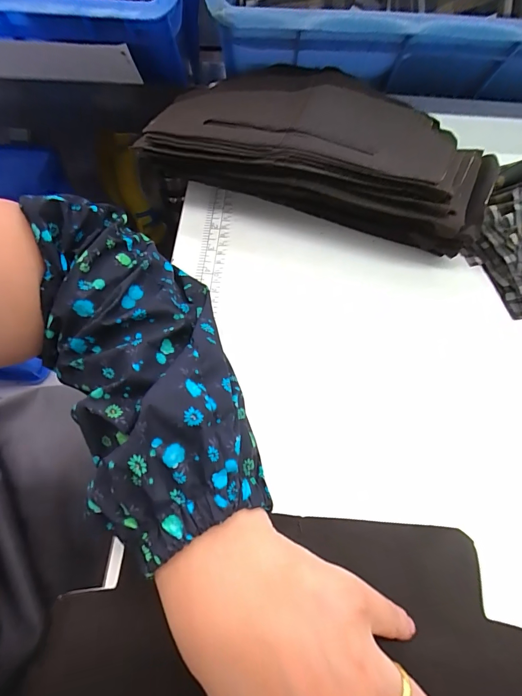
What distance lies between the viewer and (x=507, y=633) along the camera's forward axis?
0.681ft

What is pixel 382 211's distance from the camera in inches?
11.56

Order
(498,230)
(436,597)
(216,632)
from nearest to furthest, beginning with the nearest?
(216,632)
(436,597)
(498,230)

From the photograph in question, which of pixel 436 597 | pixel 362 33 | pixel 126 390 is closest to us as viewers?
pixel 126 390

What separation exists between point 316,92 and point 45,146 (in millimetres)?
469

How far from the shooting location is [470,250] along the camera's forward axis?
32.5 cm

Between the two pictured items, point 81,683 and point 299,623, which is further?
point 81,683

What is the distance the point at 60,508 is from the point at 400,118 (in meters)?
0.52

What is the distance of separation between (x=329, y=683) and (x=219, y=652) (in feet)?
0.15

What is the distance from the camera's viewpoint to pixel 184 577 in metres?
0.16

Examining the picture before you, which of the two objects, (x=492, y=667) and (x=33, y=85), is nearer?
(x=492, y=667)

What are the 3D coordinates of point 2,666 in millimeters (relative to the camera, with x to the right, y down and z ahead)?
(-211, 261, 292)

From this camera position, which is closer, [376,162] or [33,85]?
[376,162]

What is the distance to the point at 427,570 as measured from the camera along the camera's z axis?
0.726ft

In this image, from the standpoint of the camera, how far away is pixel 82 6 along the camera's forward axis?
34.3 centimetres

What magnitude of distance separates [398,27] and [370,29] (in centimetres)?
3.2

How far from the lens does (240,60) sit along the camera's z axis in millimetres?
418

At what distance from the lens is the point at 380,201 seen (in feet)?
0.96

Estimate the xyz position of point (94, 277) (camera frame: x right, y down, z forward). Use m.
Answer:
(-0.098, -0.042, 0.211)

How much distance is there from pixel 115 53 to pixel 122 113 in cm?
11.5

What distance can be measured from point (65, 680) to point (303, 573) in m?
0.15

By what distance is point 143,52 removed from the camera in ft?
1.23

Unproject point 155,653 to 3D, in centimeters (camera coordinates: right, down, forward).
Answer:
(-5.7, 16.6, 19.4)
